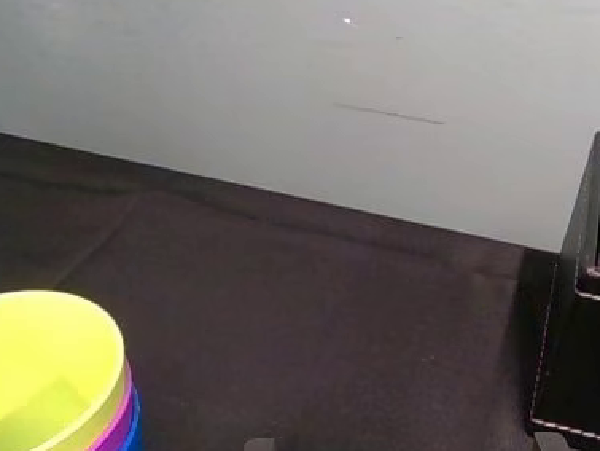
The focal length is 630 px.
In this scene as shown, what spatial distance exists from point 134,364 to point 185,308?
0.044 meters

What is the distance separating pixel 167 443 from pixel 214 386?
0.036m

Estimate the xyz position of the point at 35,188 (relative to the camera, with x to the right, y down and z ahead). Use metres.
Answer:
(-0.178, -0.024, 0.445)

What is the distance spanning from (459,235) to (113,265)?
21.2 centimetres

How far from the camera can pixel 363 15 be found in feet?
2.031

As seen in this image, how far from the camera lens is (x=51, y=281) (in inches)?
14.33

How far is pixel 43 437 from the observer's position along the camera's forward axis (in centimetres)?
21.4

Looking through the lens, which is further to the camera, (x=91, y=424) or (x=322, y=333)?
(x=322, y=333)

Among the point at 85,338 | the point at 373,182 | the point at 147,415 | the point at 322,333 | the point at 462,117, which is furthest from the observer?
the point at 373,182

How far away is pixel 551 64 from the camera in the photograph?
1.863ft

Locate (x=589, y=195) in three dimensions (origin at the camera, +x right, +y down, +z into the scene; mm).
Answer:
(126, -13, 262)

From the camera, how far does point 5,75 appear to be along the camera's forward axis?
0.858m

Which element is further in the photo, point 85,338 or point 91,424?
point 85,338

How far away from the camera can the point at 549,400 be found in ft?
0.833

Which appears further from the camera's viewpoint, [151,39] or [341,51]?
[151,39]

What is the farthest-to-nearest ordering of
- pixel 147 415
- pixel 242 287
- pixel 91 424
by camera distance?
pixel 242 287
pixel 147 415
pixel 91 424

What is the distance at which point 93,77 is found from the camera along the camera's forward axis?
0.801 meters

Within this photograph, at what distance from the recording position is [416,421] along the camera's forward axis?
278 mm

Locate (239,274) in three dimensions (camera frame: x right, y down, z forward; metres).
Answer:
(-0.034, 0.029, 0.367)

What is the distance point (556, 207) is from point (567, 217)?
0.016 meters

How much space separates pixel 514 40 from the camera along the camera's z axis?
0.571 metres

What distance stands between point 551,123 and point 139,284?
43.0cm

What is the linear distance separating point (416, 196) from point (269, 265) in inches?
14.34
